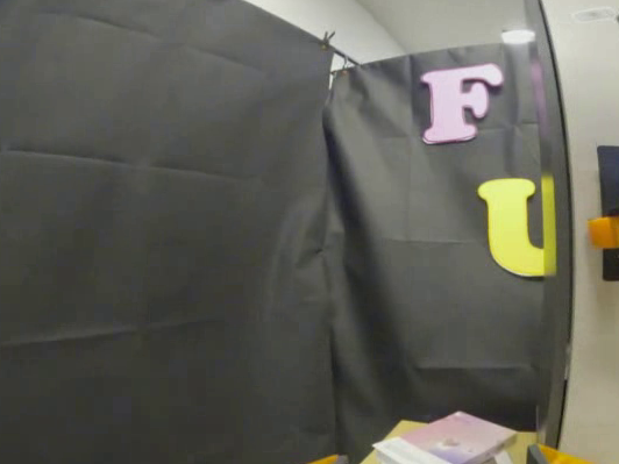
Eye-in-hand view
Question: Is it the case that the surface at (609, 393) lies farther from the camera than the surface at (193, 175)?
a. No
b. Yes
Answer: a.

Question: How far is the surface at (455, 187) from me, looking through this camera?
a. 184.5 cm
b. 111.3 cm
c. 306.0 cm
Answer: b.

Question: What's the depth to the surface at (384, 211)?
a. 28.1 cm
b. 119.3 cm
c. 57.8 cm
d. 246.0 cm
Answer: b.

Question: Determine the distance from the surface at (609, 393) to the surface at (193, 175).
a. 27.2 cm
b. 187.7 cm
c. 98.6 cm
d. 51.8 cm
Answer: c.

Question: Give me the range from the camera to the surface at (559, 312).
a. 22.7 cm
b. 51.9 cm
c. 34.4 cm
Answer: c.

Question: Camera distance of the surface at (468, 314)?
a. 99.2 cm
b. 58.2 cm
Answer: a.

